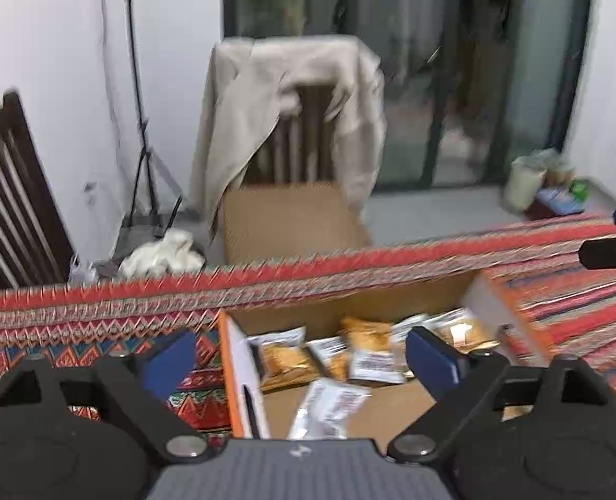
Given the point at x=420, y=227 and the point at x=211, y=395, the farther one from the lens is the point at x=420, y=227.
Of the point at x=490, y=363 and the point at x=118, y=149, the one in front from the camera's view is the point at x=490, y=363.
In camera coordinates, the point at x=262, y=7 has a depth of 1.55 m.
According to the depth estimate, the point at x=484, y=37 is 2.11 m from the camera.
